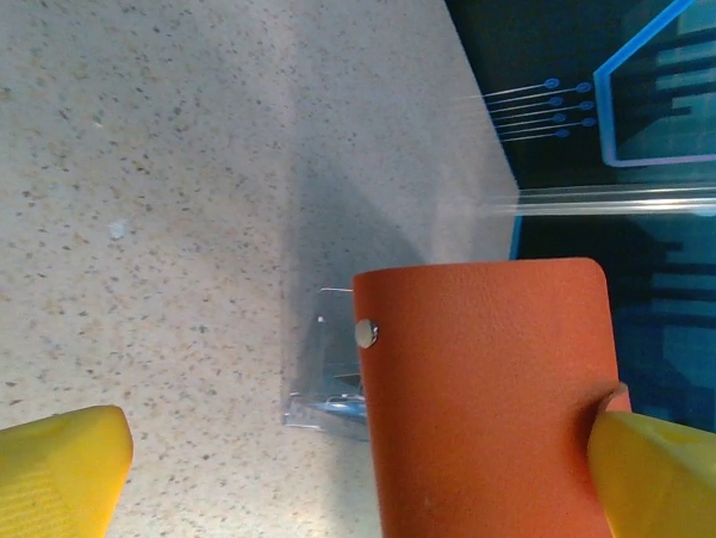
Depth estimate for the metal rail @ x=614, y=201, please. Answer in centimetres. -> 83.0 centimetres
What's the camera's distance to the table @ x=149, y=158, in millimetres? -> 227 millimetres
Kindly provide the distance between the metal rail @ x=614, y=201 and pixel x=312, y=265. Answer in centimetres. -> 70.4 centimetres
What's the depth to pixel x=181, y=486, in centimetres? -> 25.2 centimetres
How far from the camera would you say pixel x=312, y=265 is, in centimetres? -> 34.2 centimetres
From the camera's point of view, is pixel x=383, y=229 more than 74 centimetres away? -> no
